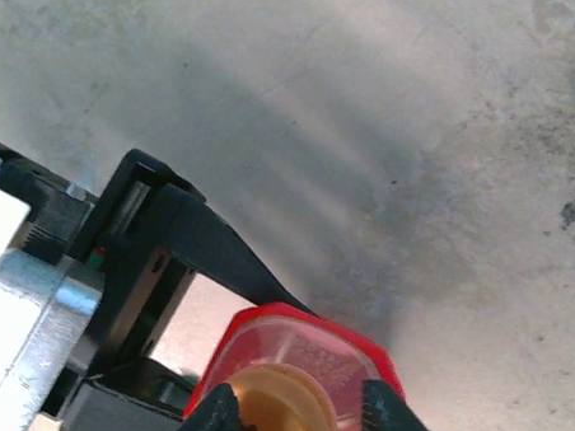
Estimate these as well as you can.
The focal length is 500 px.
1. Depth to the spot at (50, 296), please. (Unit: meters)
0.109 m
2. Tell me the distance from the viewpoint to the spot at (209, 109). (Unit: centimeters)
36.4 cm
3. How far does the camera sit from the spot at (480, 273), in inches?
12.2 in
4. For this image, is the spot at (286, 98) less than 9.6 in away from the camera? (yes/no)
no
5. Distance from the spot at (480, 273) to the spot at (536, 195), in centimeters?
6.2 cm
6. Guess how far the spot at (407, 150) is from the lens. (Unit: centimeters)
33.4 cm
